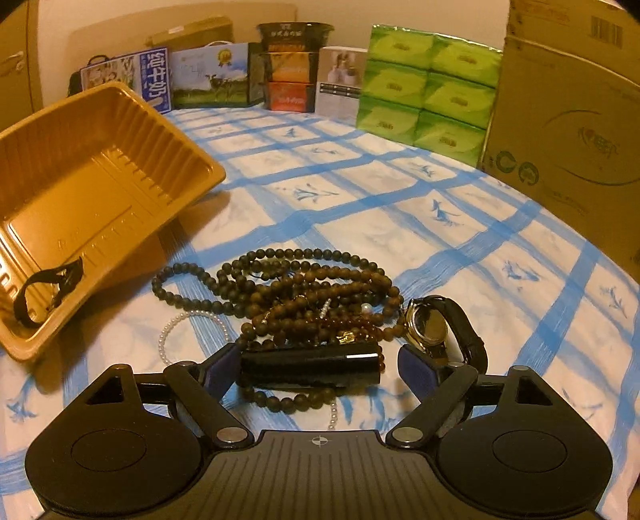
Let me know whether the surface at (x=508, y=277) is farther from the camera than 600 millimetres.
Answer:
No
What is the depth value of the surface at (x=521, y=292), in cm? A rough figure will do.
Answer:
23 centimetres
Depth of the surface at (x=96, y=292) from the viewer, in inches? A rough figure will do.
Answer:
8 inches
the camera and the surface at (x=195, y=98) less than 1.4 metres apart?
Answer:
Yes
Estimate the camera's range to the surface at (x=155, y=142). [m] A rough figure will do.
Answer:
0.28 metres
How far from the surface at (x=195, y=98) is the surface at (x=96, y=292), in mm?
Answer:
791 millimetres
